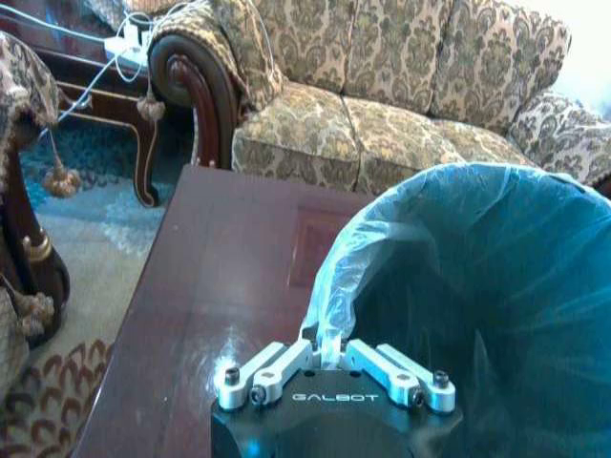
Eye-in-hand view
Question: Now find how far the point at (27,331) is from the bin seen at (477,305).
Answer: 1068 millimetres.

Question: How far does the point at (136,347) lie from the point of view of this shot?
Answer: 462 millimetres.

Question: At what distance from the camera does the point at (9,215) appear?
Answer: 717 millimetres.

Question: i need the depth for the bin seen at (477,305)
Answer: 311 millimetres.

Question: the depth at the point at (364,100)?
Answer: 1663 millimetres.

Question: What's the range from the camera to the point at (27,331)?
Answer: 814 millimetres.

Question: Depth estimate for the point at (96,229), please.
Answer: 1262 millimetres.

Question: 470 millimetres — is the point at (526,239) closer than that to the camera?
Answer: Yes.

